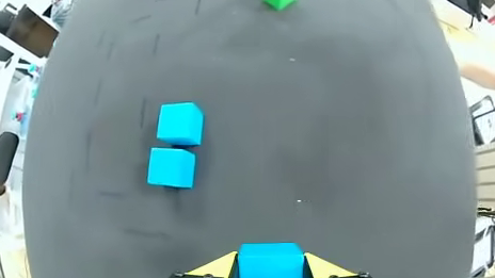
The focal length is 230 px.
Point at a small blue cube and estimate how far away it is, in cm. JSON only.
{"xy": [171, 165], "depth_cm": 16.5}
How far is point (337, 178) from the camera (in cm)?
18.9
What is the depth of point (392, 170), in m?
0.19
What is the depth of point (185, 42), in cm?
20.9
